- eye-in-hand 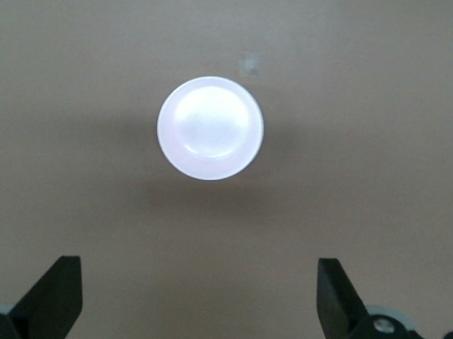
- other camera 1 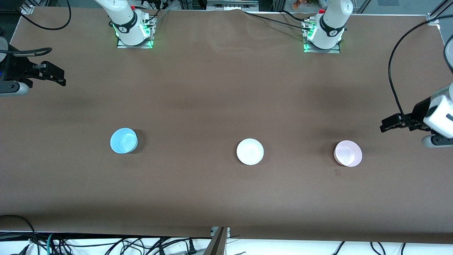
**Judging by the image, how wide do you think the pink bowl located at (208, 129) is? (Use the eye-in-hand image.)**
~0.127 m

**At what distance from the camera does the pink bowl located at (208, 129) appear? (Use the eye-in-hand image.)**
~0.502 m

